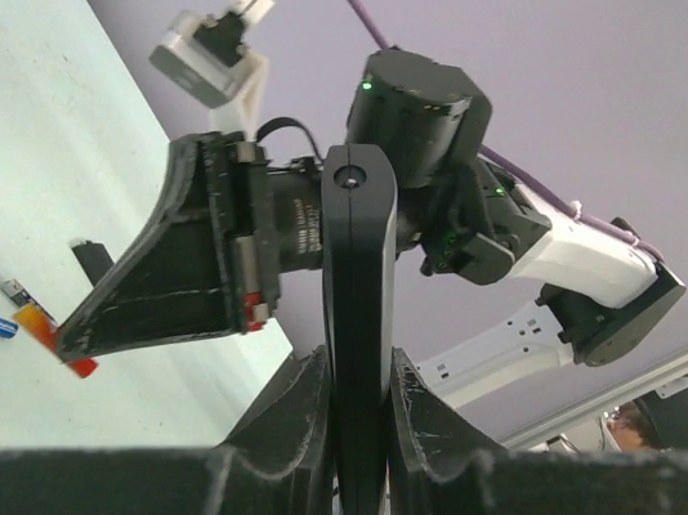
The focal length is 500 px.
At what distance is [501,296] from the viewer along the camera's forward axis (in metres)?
0.83

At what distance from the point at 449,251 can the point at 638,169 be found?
0.63 m

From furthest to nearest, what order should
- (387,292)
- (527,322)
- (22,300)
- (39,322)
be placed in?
(527,322), (22,300), (39,322), (387,292)

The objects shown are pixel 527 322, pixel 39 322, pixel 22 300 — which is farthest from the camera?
pixel 527 322

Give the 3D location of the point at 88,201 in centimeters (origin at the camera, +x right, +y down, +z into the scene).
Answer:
(-24.8, -5.4, 50.2)

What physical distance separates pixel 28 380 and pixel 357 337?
0.32m

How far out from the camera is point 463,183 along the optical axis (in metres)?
0.30

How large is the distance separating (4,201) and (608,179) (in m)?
0.79

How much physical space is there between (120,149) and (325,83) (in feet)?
1.13

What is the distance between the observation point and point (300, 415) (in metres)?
0.10

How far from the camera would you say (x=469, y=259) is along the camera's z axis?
31.4 cm

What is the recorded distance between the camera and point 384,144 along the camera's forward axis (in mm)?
261

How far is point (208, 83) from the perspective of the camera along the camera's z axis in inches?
10.07

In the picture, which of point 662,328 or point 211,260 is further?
point 662,328

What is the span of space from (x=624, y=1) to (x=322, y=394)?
0.87 m

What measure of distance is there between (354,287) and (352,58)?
792 mm

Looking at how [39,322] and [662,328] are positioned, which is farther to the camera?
[662,328]

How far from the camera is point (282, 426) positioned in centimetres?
9.1

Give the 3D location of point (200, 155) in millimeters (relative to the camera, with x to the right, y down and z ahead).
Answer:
(-69, -49, 248)

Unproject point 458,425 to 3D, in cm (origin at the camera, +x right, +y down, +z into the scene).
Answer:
(2.1, 3.1, 8.9)

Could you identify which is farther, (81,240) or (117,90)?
(117,90)

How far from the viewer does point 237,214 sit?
0.26m

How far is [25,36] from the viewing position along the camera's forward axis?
556mm
